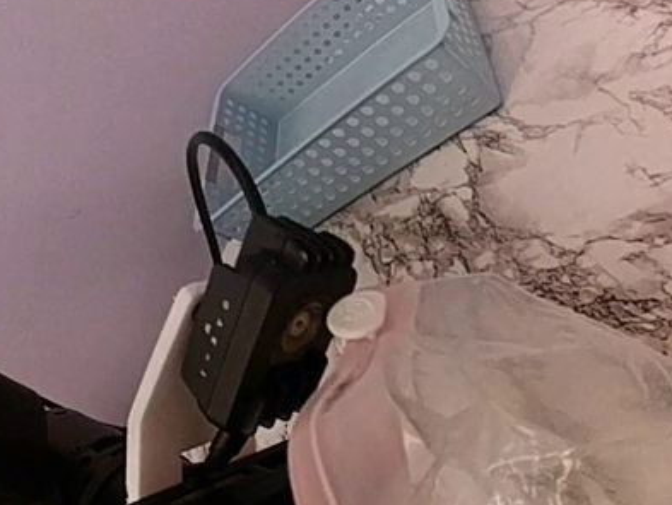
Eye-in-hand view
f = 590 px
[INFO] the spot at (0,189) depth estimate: 0.58 metres.
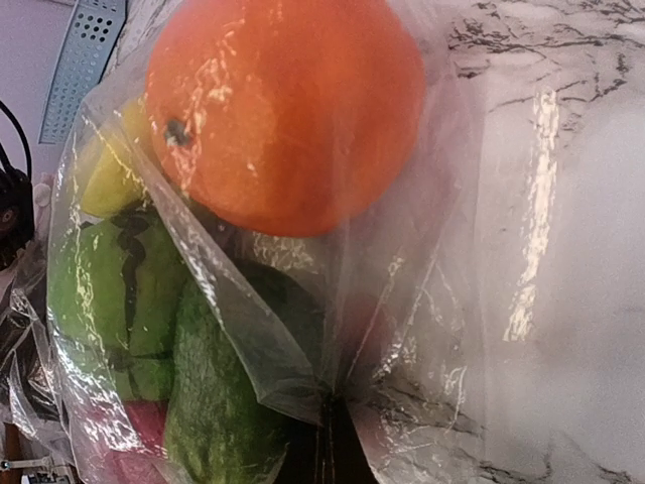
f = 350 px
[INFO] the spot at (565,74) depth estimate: 0.07 metres.
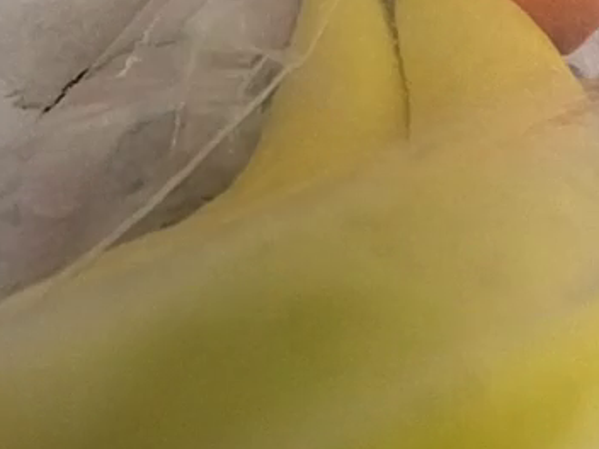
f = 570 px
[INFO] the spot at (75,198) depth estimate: 0.10 metres.
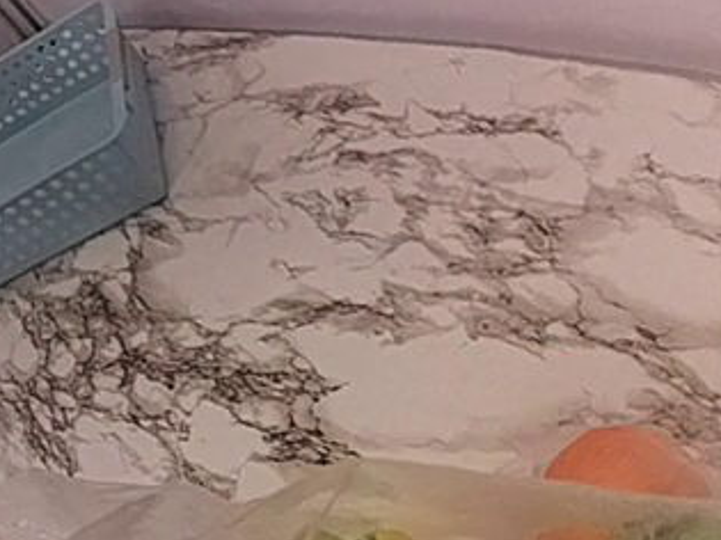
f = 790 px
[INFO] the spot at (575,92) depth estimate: 0.53 metres.
